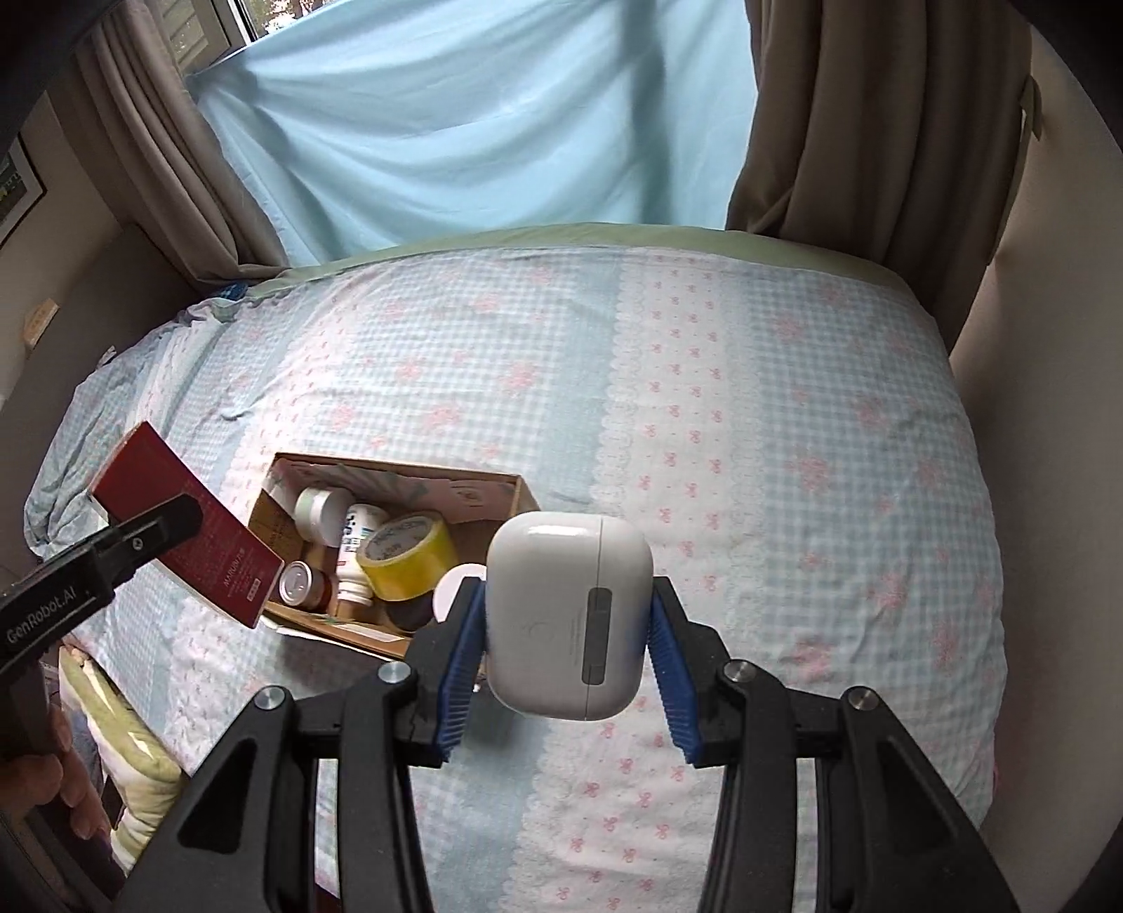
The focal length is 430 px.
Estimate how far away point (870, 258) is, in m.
0.551
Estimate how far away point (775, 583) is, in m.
0.364
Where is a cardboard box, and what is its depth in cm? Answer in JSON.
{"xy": [474, 502], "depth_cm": 40.6}
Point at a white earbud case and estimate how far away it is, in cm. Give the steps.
Position in the image: (567, 603)
Edge pixels: (486, 612), (648, 620)
Size in pixels = √((648 − 486)² + (620 − 612)²) = 162 px
True size ≈ 4.0 cm
Depth = focal length × true size / size in pixels = 430 × 4.0 / 162 = 10.6 cm
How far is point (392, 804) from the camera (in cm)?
4.6
